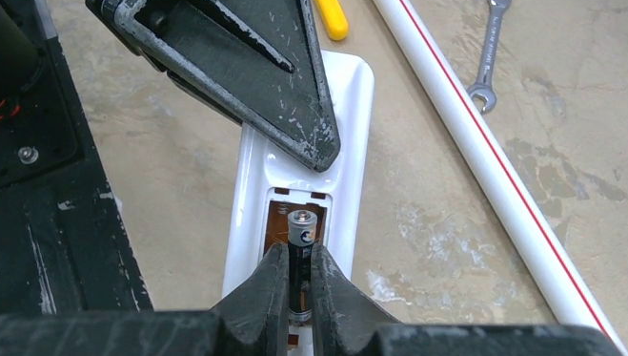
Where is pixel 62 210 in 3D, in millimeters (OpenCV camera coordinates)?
(-183, 24, 296)

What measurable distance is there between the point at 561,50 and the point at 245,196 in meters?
0.339

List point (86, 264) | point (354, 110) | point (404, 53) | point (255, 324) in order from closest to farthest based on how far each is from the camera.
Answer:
point (255, 324), point (354, 110), point (86, 264), point (404, 53)

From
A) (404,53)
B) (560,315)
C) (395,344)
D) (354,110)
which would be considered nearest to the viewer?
(395,344)

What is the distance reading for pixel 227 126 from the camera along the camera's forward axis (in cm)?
32.5

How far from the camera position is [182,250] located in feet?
0.934

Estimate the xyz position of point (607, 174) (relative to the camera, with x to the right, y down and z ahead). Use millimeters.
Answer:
(222, -3, 314)

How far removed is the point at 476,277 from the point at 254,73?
21.6 cm

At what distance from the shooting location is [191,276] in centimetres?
27.7

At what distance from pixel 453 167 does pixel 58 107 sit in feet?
1.022

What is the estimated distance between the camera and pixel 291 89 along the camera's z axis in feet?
0.472

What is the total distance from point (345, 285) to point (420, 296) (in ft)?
0.635

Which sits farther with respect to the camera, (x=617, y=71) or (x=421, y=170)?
(x=617, y=71)

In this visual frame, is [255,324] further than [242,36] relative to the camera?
No

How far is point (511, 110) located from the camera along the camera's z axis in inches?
13.20

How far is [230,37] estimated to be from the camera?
14.1 cm

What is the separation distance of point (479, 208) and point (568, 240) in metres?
0.064

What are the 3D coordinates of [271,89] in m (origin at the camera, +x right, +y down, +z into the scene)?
(-0.015, -0.031, 0.143)

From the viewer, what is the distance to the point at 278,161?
15.3 centimetres

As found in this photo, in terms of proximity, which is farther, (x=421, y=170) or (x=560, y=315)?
(x=421, y=170)

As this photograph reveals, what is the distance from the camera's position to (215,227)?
0.956ft

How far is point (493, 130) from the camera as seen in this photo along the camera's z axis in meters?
0.328

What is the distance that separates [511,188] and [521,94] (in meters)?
0.106
